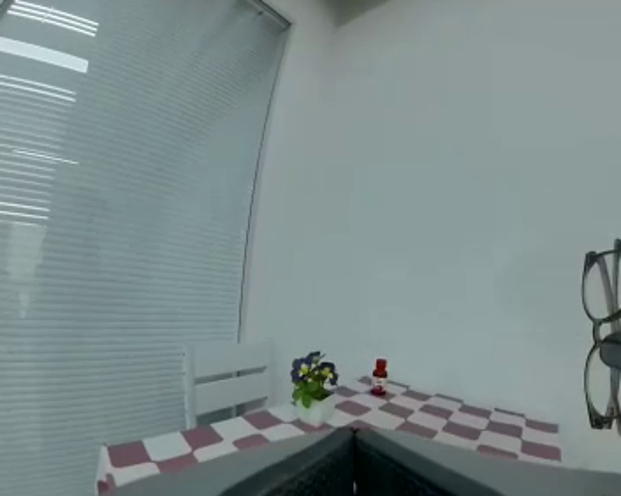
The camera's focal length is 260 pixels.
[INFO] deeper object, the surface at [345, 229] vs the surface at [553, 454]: surface at [345, 229]
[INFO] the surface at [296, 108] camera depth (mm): 1200
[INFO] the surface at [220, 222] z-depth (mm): 963
